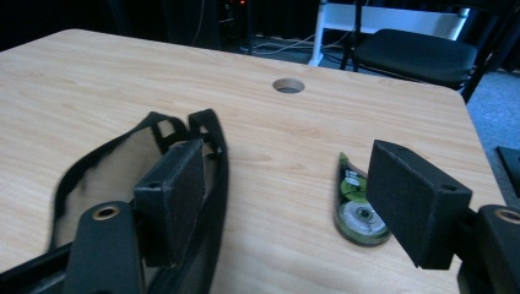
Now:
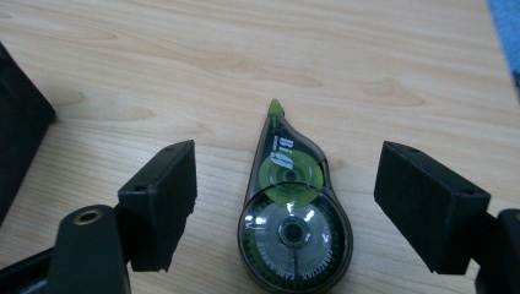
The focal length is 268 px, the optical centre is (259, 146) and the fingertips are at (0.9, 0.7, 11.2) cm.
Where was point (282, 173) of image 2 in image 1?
[353, 187]
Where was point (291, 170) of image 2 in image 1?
[358, 186]
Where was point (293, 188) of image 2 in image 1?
[360, 193]
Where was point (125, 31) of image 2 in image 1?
[242, 112]
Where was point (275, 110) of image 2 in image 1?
[343, 157]
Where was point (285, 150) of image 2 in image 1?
[353, 176]
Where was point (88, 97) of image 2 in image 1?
[231, 147]
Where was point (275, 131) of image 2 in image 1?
[345, 167]
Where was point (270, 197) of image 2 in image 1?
[349, 198]
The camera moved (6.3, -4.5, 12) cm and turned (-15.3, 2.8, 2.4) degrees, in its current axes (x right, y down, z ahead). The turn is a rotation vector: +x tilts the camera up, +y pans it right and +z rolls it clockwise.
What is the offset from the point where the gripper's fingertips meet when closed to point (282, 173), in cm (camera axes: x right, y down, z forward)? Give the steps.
Same point in image 1: (353, 187)
Lens distortion: small
With the camera's turn undone = (353, 187) rotated by (15.3, -2.8, -2.4) degrees = (338, 111)
Disparity in y = 111 - 173 = -62 px
Pixels from centre = 111 - 146 = -35 px
Depth = (focal length · move down - pixels from centre · move ahead) / disparity = (268 · (-4.5) - (-35) · 12) / (-62) = (-1206 - (-420)) / (-62) = -786 / (-62) = 12.7 cm
Right of the camera = (x - centre x) · depth / focal length = (282 - 259) · 12.7 / 268 = 1.1 cm
Down from the camera = (y - centre y) · depth / focal length = (173 - 146) · 12.7 / 268 = 1.3 cm
Offset = (right, down, depth) - fingertips = (1.1, 1.3, 12.7) - (0.9, 0.7, 11.2) = (0.2, 0.6, 1.5) cm
Between the fingers? maybe
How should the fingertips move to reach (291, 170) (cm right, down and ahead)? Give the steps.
Same point in image 1: (358, 186)
Lens distortion: small
With the camera's turn undone = (358, 186) rotated by (15.3, -2.8, -2.4) degrees = (343, 110)
Disparity in y = 110 - 170 = -60 px
Pixels from centre = 110 - 146 = -36 px
Depth = (focal length · move down - pixels from centre · move ahead) / disparity = (268 · (-4.5) - (-36) · 12) / (-60) = (-1206 - (-432)) / (-60) = -774 / (-60) = 12.9 cm
Right of the camera = (x - centre x) · depth / focal length = (291 - 259) · 12.9 / 268 = 1.5 cm
Down from the camera = (y - centre y) · depth / focal length = (170 - 146) · 12.9 / 268 = 1.2 cm
Offset = (right, down, depth) - fingertips = (1.5, 1.2, 12.9) - (0.9, 0.7, 11.2) = (0.6, 0.5, 1.7) cm
Between the fingers? no
